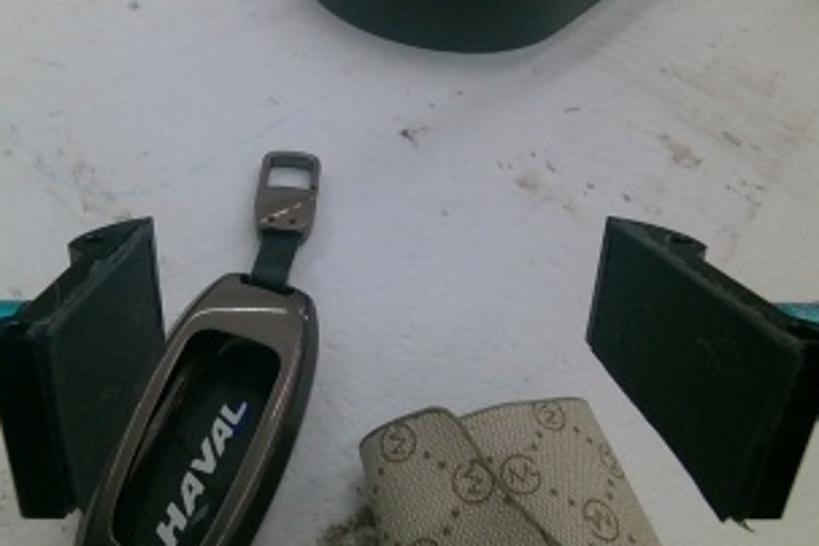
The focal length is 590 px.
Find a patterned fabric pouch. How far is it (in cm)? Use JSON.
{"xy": [506, 490], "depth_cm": 12.0}
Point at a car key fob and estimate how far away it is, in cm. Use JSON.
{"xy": [204, 441], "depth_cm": 14.2}
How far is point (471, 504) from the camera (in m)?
0.12
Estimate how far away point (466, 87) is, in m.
0.27
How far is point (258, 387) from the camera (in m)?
0.15
